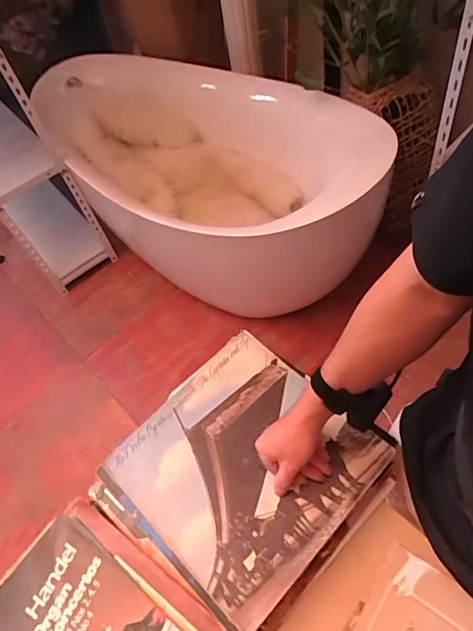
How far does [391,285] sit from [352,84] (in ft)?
4.337

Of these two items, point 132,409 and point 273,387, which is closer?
point 273,387

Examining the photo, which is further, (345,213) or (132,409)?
(132,409)

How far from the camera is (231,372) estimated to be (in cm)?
75.7

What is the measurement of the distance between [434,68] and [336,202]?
66.6 cm

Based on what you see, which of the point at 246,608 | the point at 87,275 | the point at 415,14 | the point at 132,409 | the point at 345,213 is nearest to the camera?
the point at 246,608

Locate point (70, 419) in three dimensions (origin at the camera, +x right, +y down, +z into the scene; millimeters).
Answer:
(-594, 372, 1617)

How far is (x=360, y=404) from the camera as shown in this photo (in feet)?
1.889

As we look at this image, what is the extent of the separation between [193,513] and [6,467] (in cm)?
118.6

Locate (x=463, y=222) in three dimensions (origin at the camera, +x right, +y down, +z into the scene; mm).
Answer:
(184, -76, 367)

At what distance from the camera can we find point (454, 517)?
459mm

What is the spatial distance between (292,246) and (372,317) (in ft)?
2.615

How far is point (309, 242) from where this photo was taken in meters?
1.274

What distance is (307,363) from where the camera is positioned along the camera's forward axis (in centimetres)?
172.1

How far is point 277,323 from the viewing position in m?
1.730

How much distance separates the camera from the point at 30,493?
1484 millimetres

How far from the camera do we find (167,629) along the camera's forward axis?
1.867 ft

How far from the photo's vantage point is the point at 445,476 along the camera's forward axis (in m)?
0.483

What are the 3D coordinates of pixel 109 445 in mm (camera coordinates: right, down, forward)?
(-434, 444, 1547)

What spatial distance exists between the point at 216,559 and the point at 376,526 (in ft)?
0.757

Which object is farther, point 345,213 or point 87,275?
point 87,275

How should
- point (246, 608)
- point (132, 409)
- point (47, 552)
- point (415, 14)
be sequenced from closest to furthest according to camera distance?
1. point (246, 608)
2. point (47, 552)
3. point (415, 14)
4. point (132, 409)

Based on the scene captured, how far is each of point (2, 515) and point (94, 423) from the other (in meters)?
0.389
